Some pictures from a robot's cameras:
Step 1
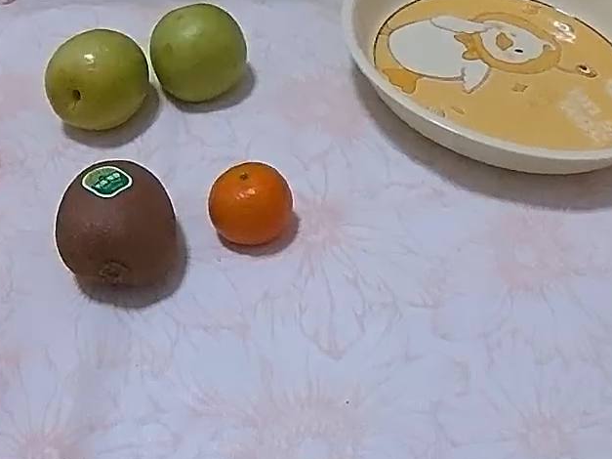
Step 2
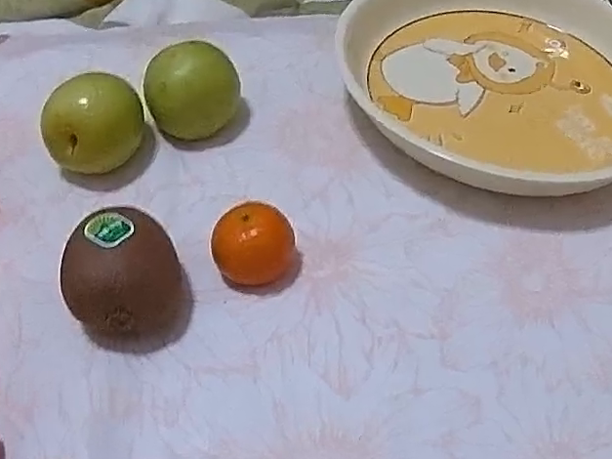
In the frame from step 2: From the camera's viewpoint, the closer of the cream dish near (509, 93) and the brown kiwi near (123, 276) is the brown kiwi.
